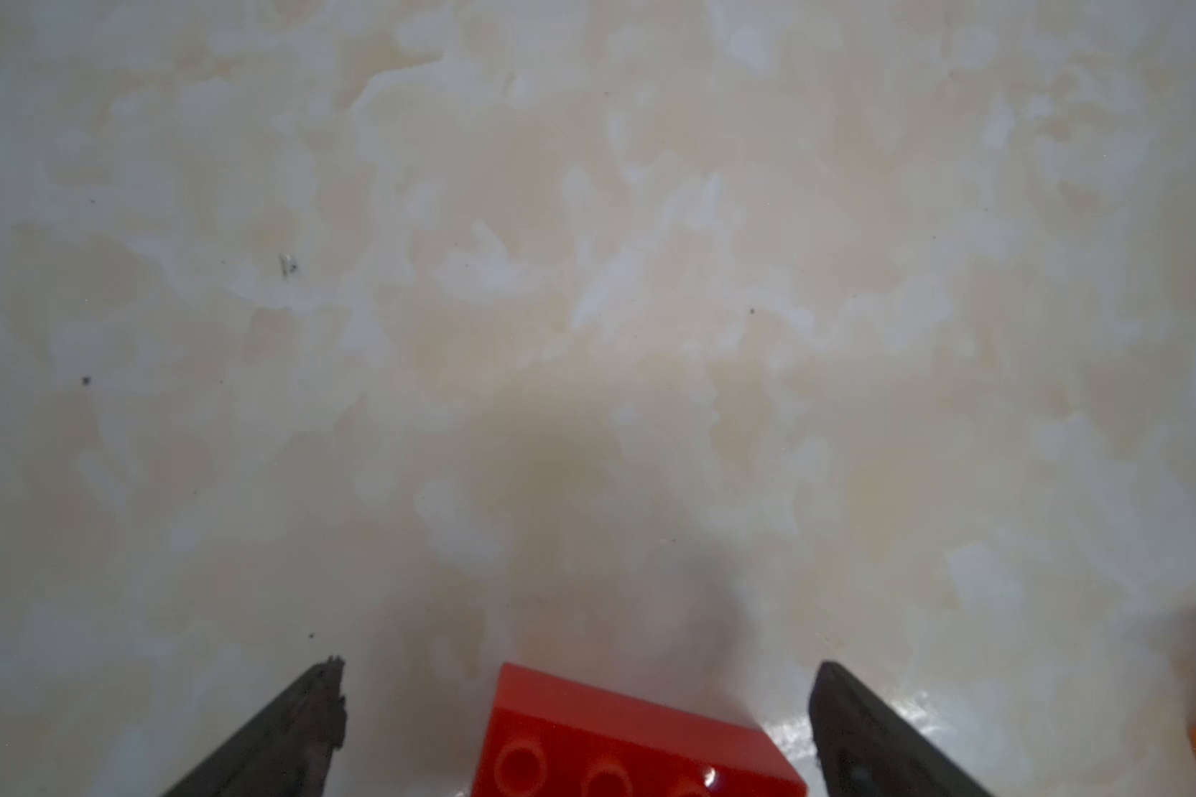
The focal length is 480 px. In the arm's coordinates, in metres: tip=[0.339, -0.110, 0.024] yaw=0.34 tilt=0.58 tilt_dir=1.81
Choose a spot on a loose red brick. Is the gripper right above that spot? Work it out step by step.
Loose red brick: at (626, 777)
Spot straight below the gripper: (579, 691)
Offset right in the image ~ 0.007 m
Offset up in the image ~ -0.012 m
Image right, in the arm's axes = (cos(yaw), sin(yaw)) = (cos(0.34), sin(0.34)) = (0.943, 0.333)
Image up, in the arm's axes = (-sin(yaw), cos(yaw)) = (-0.333, 0.943)
Move = offset right * image right + offset up * image up = 0.007 * (0.943, 0.333) + (-0.012) * (-0.333, 0.943) = (0.011, -0.009) m
Target = tip + move = (0.339, -0.110) + (0.011, -0.009) = (0.350, -0.119) m
Distance to move = sqrt(0.011**2 + (-0.009)**2) = 0.014 m
Lined up (within 0.02 m)? 0.014 < 0.02, so yes
